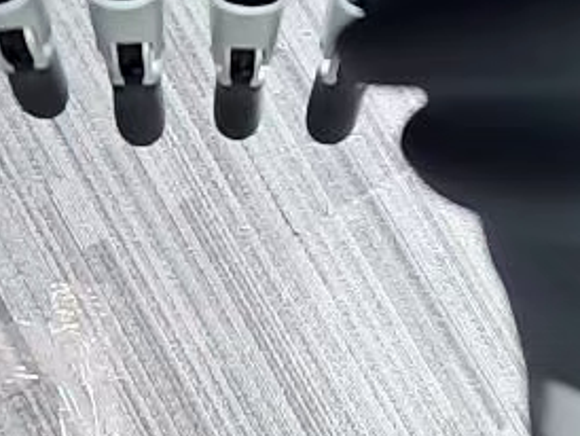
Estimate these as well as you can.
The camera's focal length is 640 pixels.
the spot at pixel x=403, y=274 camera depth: 0.73 meters
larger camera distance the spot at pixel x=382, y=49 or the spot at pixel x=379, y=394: the spot at pixel x=379, y=394
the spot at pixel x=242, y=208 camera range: 0.65 meters
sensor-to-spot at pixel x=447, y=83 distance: 0.05 meters
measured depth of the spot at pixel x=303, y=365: 0.64 meters
